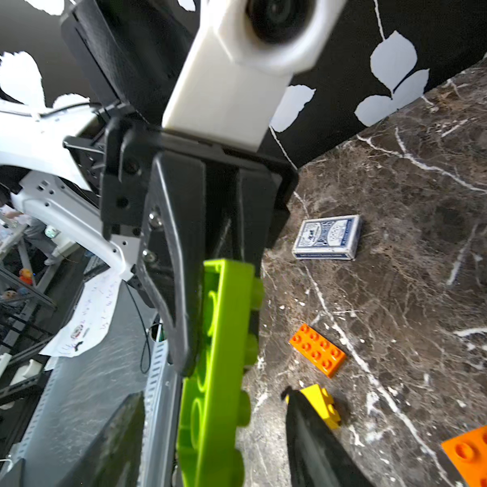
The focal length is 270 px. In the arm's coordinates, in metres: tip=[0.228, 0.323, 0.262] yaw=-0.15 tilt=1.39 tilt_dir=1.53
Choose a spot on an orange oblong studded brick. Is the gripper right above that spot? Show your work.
Orange oblong studded brick: at (325, 356)
Spot straight below the gripper: (211, 406)
Error right in the picture ≈ 0.012 m
Error up in the picture ≈ 0.139 m
Picture right, in the arm's axes = (cos(yaw), sin(yaw)) = (cos(-0.15), sin(-0.15)) = (0.989, -0.149)
Picture up, in the arm's axes = (-sin(yaw), cos(yaw)) = (0.149, 0.989)
Move = error right · picture right + error up · picture up = 0.012 · (0.989, -0.149) + 0.139 · (0.149, 0.989) = (0.033, 0.136) m
Goal = tip + move = (0.228, 0.323) + (0.033, 0.136) = (0.261, 0.459) m
Distance to move = √(0.033² + 0.136²) = 0.140 m
Lined up (within 0.02 m)? 0.140 ≥ 0.02, so no
